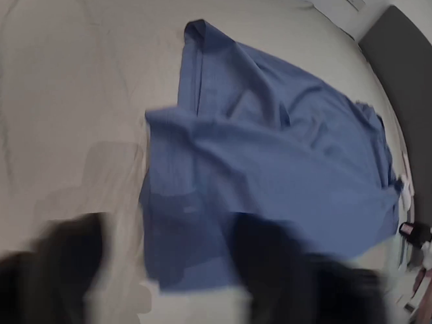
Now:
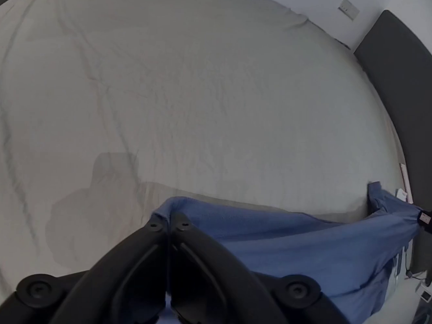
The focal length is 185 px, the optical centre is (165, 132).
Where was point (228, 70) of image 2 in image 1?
[232, 26]
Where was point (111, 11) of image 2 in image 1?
out of view
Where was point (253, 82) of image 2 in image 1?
[258, 40]
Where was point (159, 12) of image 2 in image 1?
out of view
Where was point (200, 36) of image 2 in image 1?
out of view
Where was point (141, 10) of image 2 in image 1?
out of view
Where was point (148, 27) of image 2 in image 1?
out of view
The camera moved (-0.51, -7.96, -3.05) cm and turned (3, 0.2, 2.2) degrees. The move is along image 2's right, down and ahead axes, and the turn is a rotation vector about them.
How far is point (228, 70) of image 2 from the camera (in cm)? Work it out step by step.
In image 1: (232, 26)
Lens distortion: too large to triangulate
Depth ≈ 39.7 cm
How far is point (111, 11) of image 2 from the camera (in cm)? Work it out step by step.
In image 1: out of view, so can't triangulate
Depth ≈ 46.5 cm
